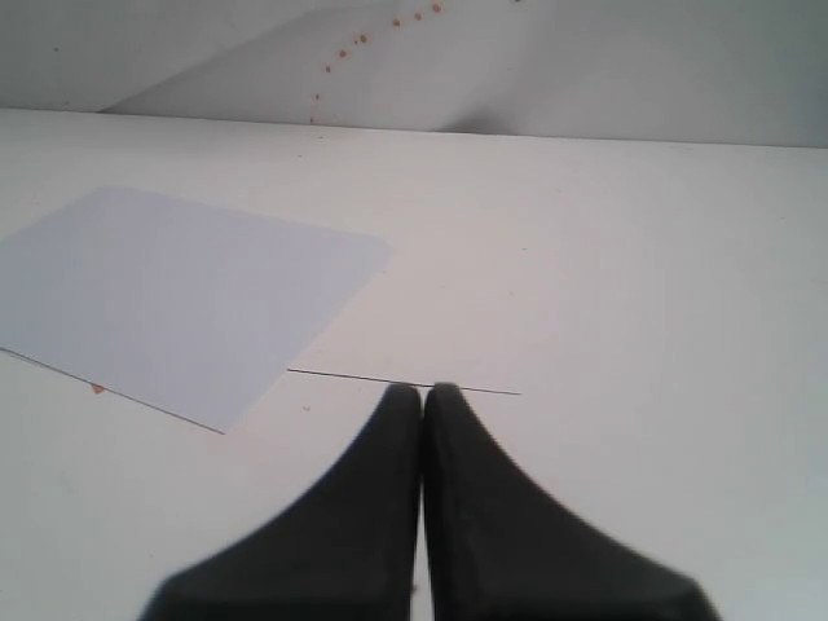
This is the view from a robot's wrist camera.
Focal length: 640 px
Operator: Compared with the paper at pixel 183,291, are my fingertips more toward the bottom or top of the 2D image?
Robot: Bottom.
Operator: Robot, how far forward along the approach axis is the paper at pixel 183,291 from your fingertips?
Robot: 32.6 cm.
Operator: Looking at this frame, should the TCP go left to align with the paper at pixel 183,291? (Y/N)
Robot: Y.
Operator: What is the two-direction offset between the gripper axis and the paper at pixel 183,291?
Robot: Left 16.1 cm, down 9.1 cm.
